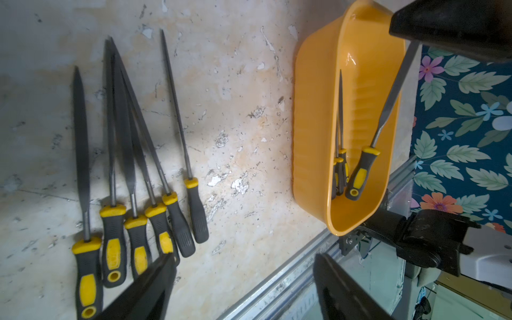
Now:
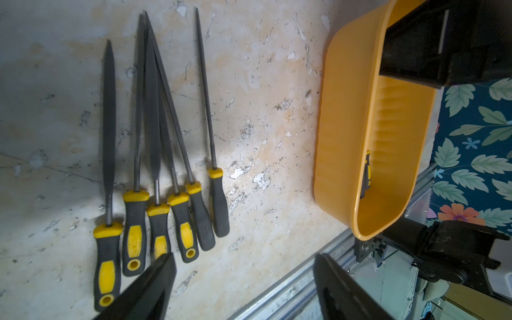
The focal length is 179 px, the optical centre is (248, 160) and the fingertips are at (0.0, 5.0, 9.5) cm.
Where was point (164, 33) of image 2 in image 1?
[132, 55]
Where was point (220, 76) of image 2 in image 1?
[191, 91]
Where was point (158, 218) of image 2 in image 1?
[136, 229]
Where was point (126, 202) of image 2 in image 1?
[103, 217]
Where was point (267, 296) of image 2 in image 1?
[254, 295]
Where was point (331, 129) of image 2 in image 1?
[304, 133]
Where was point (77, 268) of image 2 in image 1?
[59, 284]
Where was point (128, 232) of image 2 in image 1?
[107, 245]
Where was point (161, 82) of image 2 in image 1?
[130, 101]
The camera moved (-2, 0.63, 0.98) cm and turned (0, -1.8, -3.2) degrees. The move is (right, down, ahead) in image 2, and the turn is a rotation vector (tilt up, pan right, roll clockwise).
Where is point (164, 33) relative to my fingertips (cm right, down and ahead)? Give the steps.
In image 1: (132, 55)
Lens distortion: small, but non-square pixels can throw off triangulation
Depth ~ 12.9 cm
Right of the camera ~ -6.0 cm
Down from the camera ~ -8.6 cm
Offset = (right, down, depth) - fingertips = (-6.0, -8.6, 12.9) - (0.0, 5.0, 9.5) = (-6.0, -13.6, 3.4) cm
Would closing now pinch that exact spot? no
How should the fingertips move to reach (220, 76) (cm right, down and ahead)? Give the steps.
In image 1: (191, 91)
Lens distortion: small
With the camera's turn undone = (191, 91) rotated by (0, 1.8, 3.2) degrees = (201, 89)
Disparity in x = 201 - 220 = -19 px
Pixels from centre = 201 - 248 = -47 px
Depth = (focal length * move right - pixels from centre * move ahead) / disparity = (179 * (-2) - (-47) * 0.98) / (-19) = (-358 - (-46.06)) / (-19) = -311.94 / (-19) = 16.4 cm
Right of the camera ~ -2.6 cm
Down from the camera ~ -7.2 cm
Offset = (right, down, depth) - fingertips = (-2.6, -7.2, 16.4) - (0.0, 5.0, 9.5) = (-2.6, -12.2, 6.9) cm
Would closing now pinch that exact spot? no
